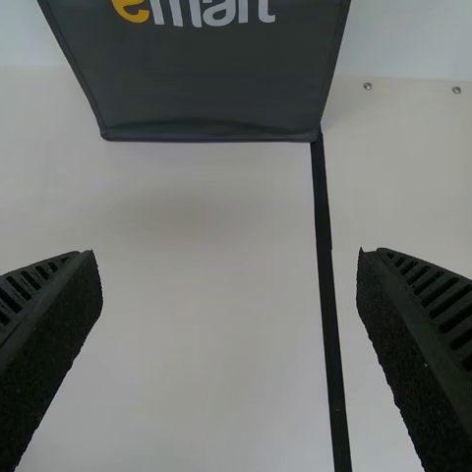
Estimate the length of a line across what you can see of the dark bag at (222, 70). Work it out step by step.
Physical span ≈ 28.9 cm
Edge pixels: (74, 70), (332, 70)
Span in pixels = 332 − 74 = 258 px
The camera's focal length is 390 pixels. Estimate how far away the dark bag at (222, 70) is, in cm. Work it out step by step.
Distance = focal length × physical span / span in pixels = 390 × 28.9 / 258 = 43.7 cm
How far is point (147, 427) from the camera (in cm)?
38.0
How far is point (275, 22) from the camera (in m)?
0.367
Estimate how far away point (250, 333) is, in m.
0.424
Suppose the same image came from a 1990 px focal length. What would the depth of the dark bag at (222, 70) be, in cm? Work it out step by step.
Distance = focal length × physical span / span in pixels = 1990 × 28.9 / 258 = 222.9 cm
